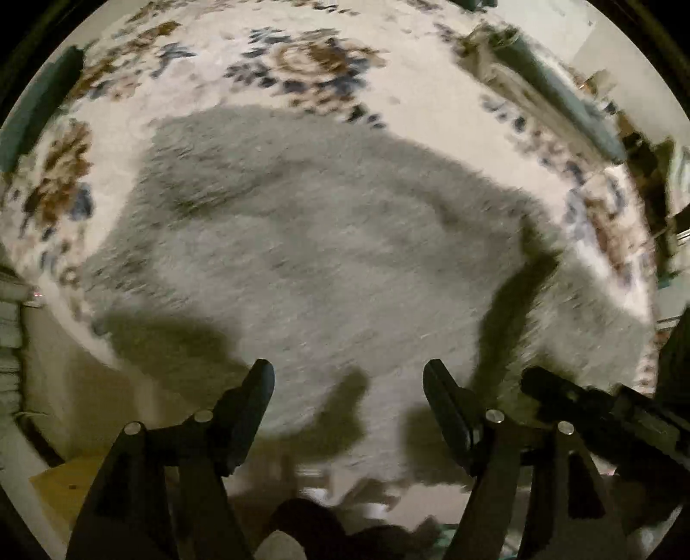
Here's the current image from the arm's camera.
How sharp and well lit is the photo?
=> The photo is dim and somewhat soft, with shadows falling across the middle.
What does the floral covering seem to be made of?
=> It seems to be made of soft fabric.
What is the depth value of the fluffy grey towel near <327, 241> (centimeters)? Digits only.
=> 18.2
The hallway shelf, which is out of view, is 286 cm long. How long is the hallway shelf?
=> The hallway shelf is 286 cm long.
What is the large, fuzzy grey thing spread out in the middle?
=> It looks like a fluffy grey towel or a similar piece of cloth.
